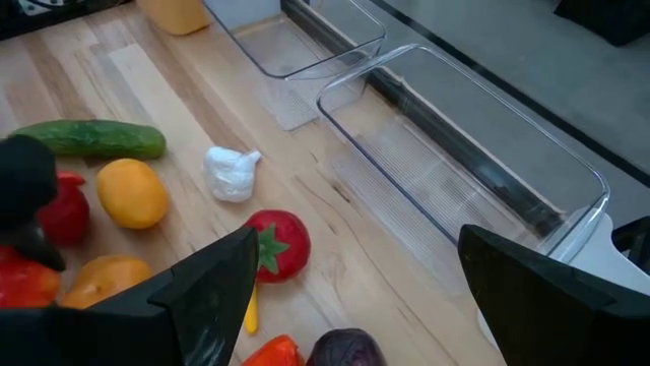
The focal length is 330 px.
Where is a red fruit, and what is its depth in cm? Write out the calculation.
Pixel: (282, 237)
Endpoints: (272, 210), (287, 279)
Span in the image = sqrt((287 - 272)^2 + (279 - 210)^2) = 71 px
True span: about 6.1 cm
Distance = focal length * true span / span in the image = 330 * 6.1 / 71 = 28.4 cm
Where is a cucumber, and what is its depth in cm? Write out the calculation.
Pixel: (93, 137)
Endpoints: (88, 155), (89, 120)
Span in the image = sqrt((89 - 88)^2 + (155 - 120)^2) = 35 px
True span: about 3.9 cm
Distance = focal length * true span / span in the image = 330 * 3.9 / 35 = 36.8 cm
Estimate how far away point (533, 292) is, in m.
0.07
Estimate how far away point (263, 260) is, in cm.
27.3
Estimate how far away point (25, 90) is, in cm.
42.9
